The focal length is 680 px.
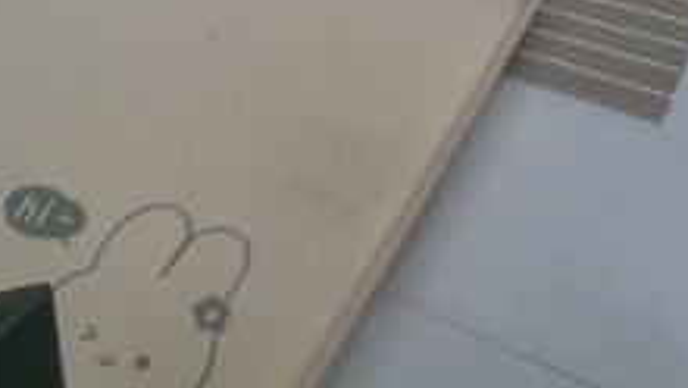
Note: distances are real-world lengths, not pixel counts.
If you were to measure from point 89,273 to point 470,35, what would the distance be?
0.512 ft

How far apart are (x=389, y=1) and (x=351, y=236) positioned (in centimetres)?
10.6

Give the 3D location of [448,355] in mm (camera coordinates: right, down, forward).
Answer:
(29, 45, 186)

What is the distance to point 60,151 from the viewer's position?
0.784 ft

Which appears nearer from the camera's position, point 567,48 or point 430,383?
point 430,383

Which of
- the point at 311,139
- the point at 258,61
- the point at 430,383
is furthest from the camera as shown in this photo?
the point at 258,61

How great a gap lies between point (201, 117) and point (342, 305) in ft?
0.296

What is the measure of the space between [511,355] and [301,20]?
151 mm

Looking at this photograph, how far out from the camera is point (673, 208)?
208 millimetres

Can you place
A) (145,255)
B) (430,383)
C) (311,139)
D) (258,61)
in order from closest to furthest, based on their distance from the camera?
(430,383) → (145,255) → (311,139) → (258,61)

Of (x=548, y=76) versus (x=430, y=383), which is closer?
(x=430, y=383)

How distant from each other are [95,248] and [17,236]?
0.029 metres

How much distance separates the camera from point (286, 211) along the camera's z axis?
8.51 inches

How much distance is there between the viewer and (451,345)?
0.187 metres

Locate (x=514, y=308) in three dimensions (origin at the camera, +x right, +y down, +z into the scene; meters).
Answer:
(0.049, 0.033, 0.193)

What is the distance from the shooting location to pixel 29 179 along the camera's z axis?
0.232 meters

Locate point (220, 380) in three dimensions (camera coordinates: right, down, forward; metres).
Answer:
(-0.034, 0.052, 0.184)

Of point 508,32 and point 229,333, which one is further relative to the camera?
point 508,32

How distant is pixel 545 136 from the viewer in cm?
22.8

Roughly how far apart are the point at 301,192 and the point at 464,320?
6.6cm

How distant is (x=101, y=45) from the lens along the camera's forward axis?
0.269 metres

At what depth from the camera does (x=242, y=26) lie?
0.269 meters

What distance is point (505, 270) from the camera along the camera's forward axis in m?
0.200
